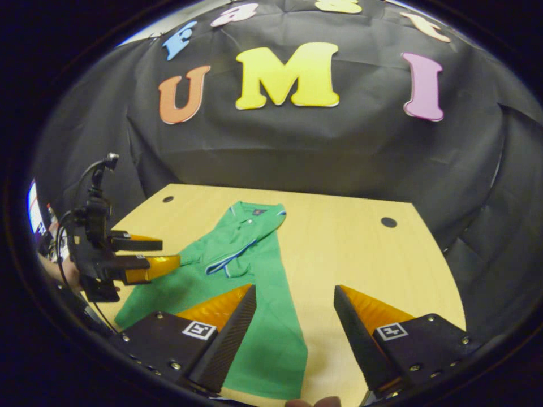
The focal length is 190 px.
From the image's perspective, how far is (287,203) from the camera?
0.610m

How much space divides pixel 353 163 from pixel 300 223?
0.299 m

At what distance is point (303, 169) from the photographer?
625 mm

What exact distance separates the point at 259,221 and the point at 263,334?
332mm

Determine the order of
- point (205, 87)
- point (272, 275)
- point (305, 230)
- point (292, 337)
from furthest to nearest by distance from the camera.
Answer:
point (205, 87), point (305, 230), point (272, 275), point (292, 337)

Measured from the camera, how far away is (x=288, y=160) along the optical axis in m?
0.622

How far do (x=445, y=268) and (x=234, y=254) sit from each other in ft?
1.733

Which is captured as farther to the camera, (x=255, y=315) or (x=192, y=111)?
(x=192, y=111)

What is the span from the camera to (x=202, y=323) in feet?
0.263

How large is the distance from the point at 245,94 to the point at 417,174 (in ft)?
2.280

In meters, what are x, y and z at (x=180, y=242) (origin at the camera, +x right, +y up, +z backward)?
(-0.256, -0.118, -0.448)

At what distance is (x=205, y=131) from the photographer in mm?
642

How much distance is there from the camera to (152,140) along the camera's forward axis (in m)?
0.731

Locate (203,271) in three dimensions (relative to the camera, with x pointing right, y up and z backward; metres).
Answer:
(-0.152, -0.165, -0.350)

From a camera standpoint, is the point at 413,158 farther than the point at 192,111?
No

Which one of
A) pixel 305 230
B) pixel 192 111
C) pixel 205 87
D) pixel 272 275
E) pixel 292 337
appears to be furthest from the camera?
pixel 192 111

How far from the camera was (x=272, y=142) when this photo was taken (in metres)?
0.601

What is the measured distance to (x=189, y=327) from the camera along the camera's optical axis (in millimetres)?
67

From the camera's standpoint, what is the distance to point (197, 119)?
24.53 inches

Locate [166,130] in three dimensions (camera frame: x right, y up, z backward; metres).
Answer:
(-0.514, 0.390, -0.684)

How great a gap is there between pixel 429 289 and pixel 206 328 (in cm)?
42.8

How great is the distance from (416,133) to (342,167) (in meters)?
0.303
